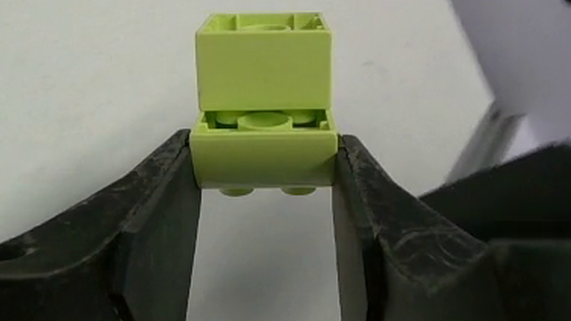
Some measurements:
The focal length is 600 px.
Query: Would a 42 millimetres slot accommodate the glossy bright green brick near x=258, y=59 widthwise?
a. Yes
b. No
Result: a.
